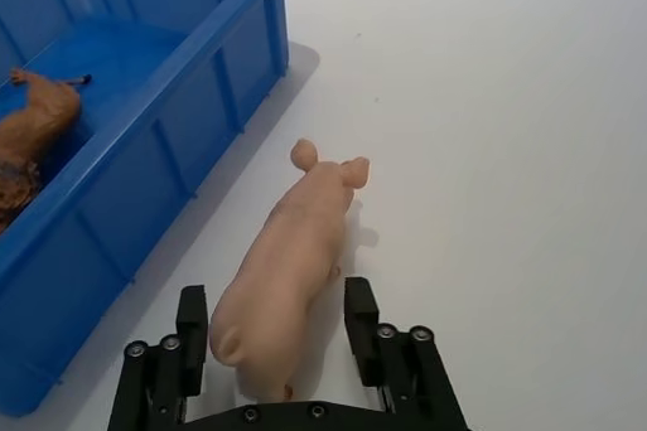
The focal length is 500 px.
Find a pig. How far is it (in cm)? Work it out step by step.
Location: (289, 247)
Opposite edges: (247, 255), (327, 285)
Span in pixels = √((327 − 247)² + (285 − 255)²) = 85 px
Actual span ≈ 2.9 cm
Distance = focal length × actual span ÷ span in pixels = 500 × 2.9 ÷ 85 = 17.1 cm
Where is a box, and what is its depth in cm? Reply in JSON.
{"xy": [226, 85], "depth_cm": 22.9}
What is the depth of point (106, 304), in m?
0.203
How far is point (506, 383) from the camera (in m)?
0.171
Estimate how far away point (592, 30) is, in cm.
27.2
